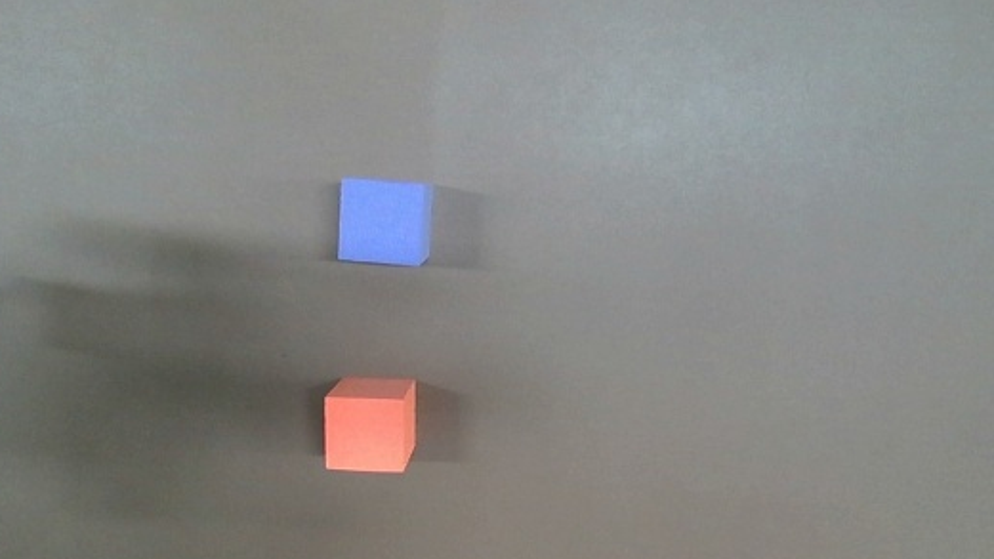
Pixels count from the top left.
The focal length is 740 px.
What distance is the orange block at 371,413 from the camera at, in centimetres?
Around 58 cm
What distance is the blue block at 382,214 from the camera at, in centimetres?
Around 55 cm
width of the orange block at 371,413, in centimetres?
Around 7 cm
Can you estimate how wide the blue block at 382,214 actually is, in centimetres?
Around 7 cm
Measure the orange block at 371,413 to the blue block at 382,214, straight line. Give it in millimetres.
Around 154 mm
